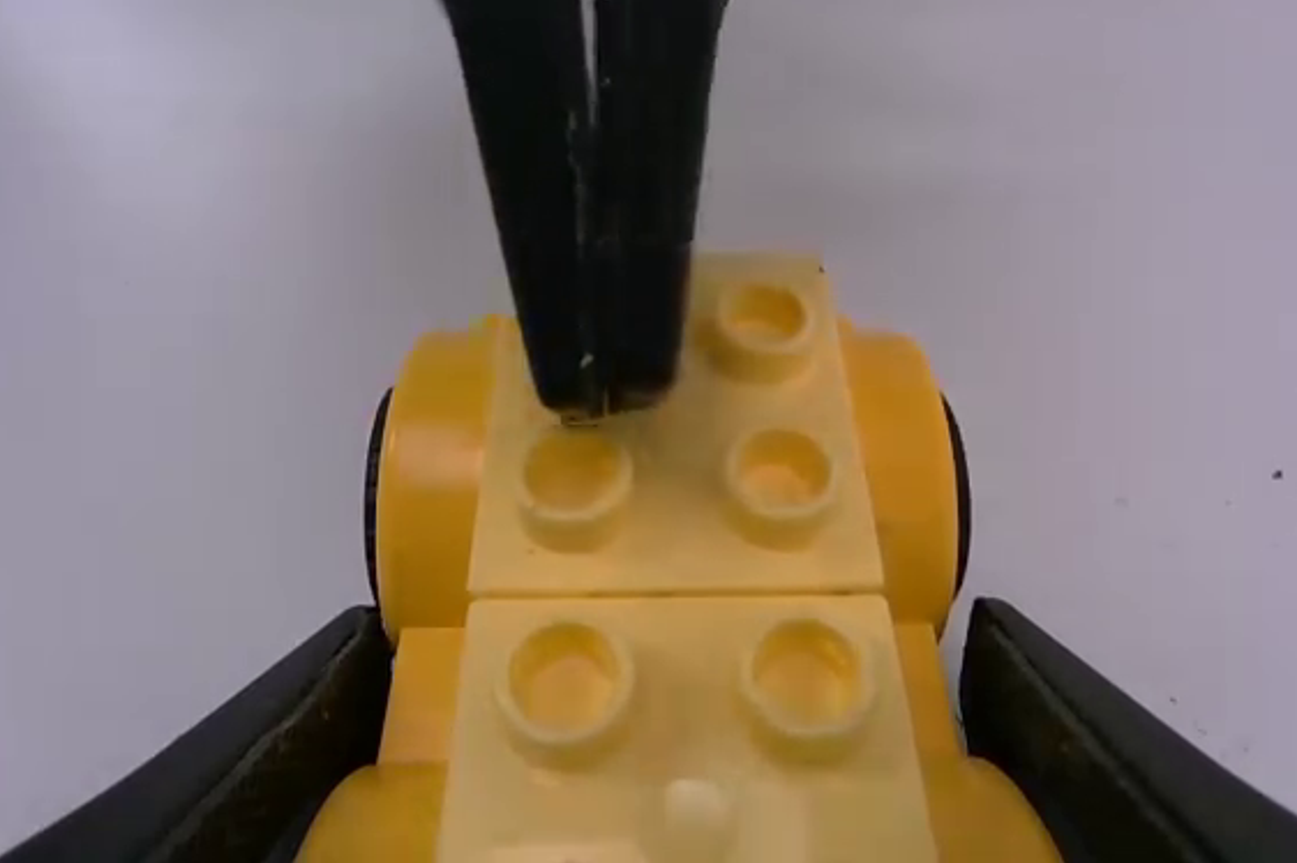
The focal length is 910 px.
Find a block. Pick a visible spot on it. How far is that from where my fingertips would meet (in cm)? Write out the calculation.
Where the fingertips would meet: pixel (680, 656), depth ≈ 9.5 cm
Block: pixel (725, 488), depth ≈ 7.6 cm
Forward = object depth − fingertip depth = 7.6 − 9.5 = -1.9 cm
Right of the fingertips ≈ 0.4 cm
Down from the fingertips ≈ -2.1 cm
Total distance = √(forward² + right² + down²) = √((-1.9)² + 0.4² + (-2.1)²) = 2.9 cm
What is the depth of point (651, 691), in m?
0.07
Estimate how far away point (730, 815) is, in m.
0.06
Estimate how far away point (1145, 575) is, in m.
0.12
